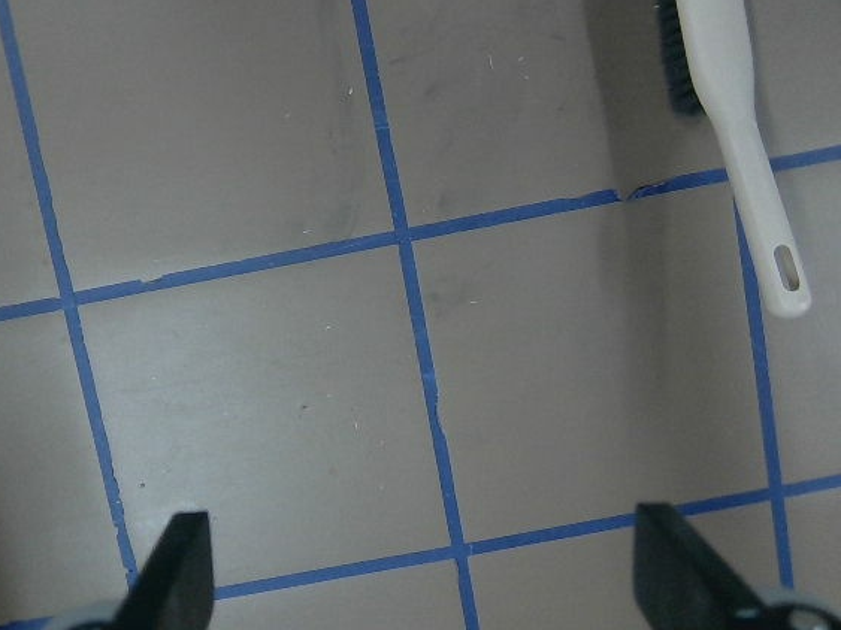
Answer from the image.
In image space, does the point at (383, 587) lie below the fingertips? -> yes
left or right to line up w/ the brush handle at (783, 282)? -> right
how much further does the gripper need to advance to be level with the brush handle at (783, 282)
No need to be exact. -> 253 millimetres
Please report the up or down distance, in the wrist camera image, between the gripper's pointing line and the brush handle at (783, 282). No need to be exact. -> up by 27 millimetres
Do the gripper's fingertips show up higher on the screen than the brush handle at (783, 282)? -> no
